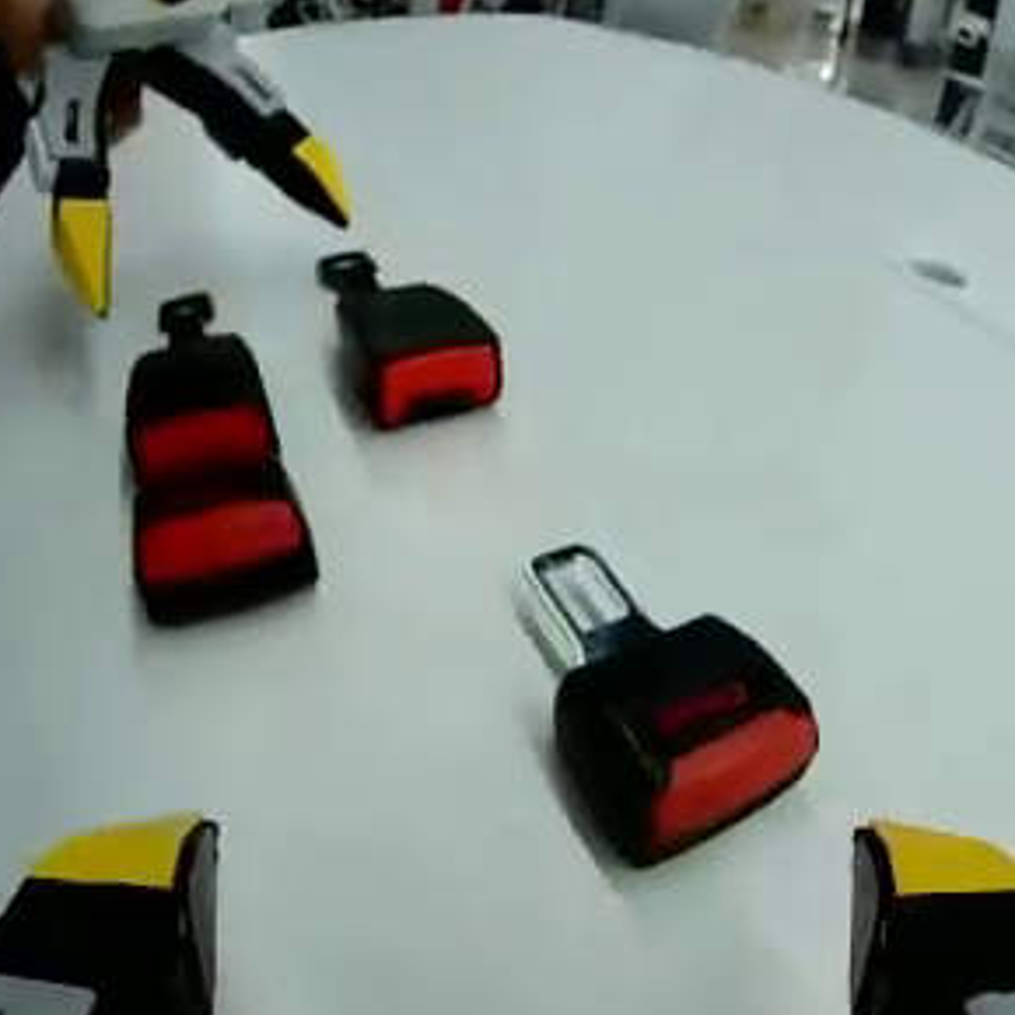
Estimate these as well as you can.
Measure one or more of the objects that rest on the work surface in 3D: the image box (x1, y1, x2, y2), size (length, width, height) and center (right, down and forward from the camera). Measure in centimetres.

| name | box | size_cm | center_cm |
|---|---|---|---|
| black red seatbelt buckle | [528, 546, 819, 868] | [8.8, 4.9, 3.0] | [2.7, 4.4, 17.3] |
| black red seatbelt buckle | [133, 458, 318, 626] | [4.9, 3.2, 3.0] | [-8.0, 1.4, 19.9] |

